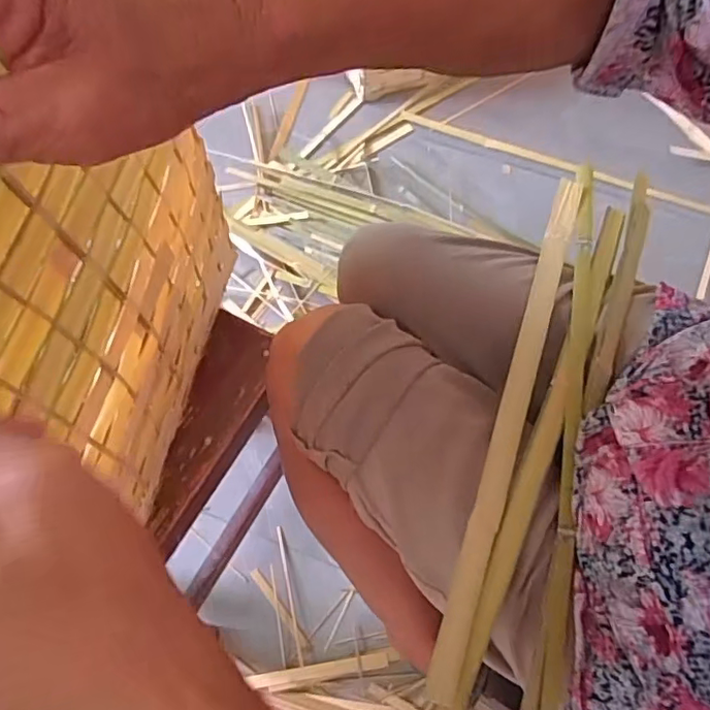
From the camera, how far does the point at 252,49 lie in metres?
0.208

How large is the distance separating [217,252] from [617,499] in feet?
1.255

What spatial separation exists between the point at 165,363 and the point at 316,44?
0.253 meters

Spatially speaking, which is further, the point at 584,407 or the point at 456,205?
the point at 456,205

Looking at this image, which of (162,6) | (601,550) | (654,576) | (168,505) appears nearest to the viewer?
(162,6)

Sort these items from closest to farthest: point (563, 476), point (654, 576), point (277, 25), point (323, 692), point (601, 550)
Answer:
point (277, 25) → point (654, 576) → point (601, 550) → point (563, 476) → point (323, 692)

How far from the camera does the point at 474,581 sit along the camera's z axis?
353mm

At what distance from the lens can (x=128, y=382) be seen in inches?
14.13

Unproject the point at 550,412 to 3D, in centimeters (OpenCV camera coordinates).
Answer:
(13.7, 4.2, 40.0)

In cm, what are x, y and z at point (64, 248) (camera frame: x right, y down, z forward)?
(-14.5, -5.1, 30.1)

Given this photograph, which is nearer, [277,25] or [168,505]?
[277,25]

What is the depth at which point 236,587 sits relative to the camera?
2.645 feet

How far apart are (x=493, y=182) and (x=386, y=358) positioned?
78.9 centimetres

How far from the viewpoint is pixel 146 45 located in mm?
179

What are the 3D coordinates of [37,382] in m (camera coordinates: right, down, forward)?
(-0.154, 0.015, 0.285)

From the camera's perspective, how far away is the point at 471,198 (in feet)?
3.590

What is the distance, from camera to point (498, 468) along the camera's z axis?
389 mm

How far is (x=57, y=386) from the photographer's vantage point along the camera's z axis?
0.978 ft

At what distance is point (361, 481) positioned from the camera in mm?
405

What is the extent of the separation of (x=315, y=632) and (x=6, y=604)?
71.4cm

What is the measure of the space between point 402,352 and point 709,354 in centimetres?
19.5

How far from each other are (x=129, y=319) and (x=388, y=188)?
793 millimetres

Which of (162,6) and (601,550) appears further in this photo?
(601,550)
